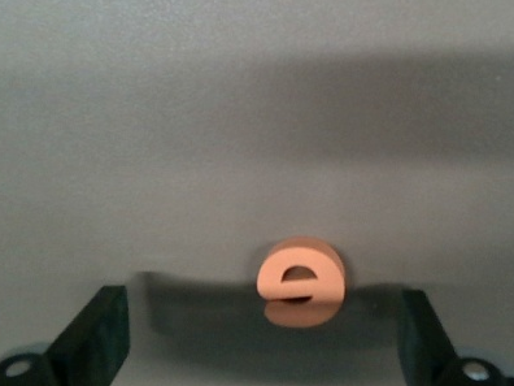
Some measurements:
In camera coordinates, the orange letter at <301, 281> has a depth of 14.5 cm.
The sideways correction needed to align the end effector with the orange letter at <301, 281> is 1.1 cm to the right.
